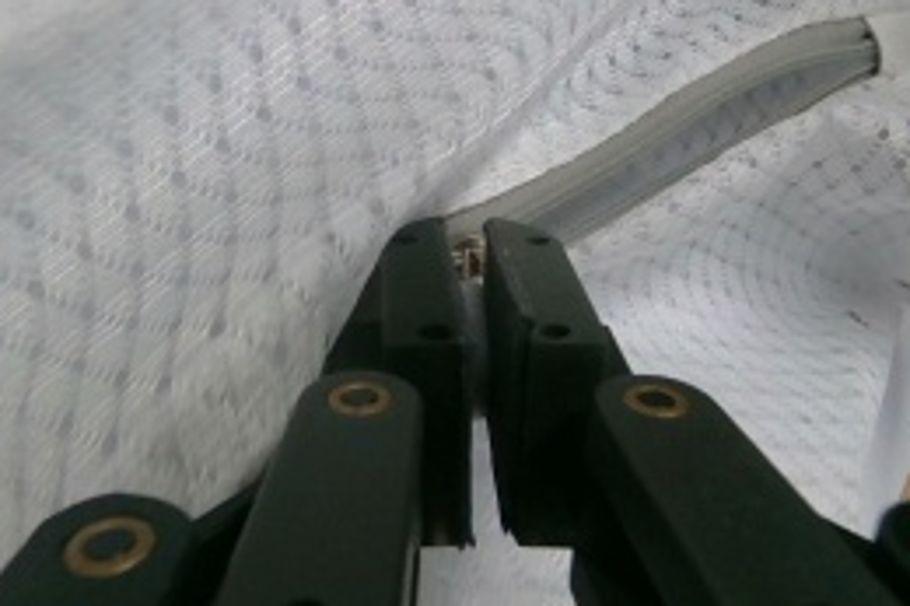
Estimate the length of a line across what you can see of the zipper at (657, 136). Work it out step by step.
True span: about 1.5 cm
Edges: (644, 113), (681, 180)
Span in the image = sqrt((681 - 644)^2 + (180 - 113)^2) = 77 px
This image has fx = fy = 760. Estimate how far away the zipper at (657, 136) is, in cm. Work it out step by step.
Distance from the camera = focal length * true span / span in the image = 760 * 1.5 / 77 = 14.8 cm
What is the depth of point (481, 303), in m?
0.108
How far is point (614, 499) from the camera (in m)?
0.071
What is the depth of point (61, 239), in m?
0.097
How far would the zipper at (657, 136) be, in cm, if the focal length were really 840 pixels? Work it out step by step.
Distance from the camera = focal length * true span / span in the image = 840 * 1.5 / 77 = 16.4 cm
